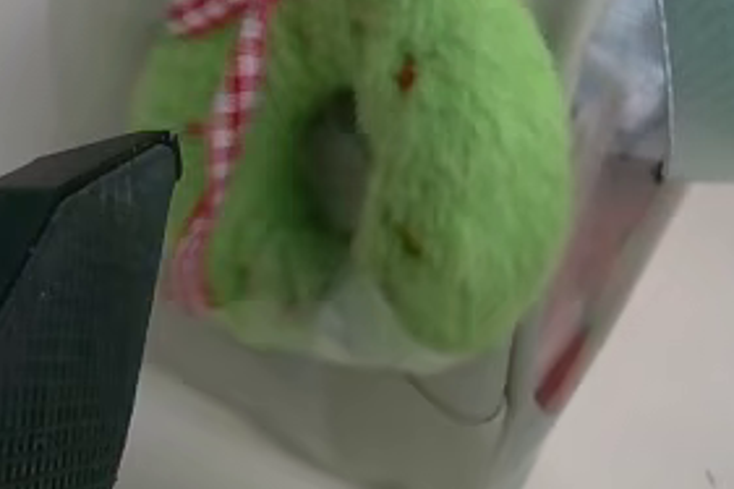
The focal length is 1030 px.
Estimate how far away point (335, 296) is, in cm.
12.5
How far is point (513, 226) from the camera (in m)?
0.109
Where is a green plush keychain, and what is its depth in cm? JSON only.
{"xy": [385, 11], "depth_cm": 11.0}
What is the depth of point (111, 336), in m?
0.082
